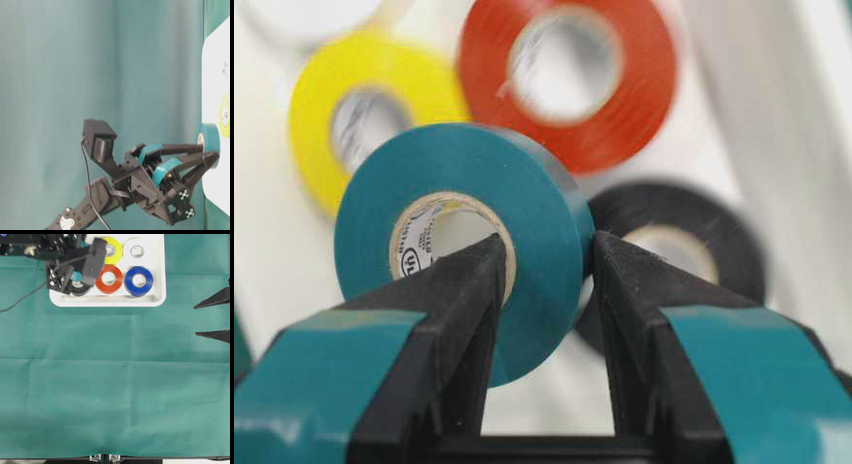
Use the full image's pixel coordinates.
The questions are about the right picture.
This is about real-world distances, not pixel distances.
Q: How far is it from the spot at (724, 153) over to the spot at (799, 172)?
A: 25 millimeters
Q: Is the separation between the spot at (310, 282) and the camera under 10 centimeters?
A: no
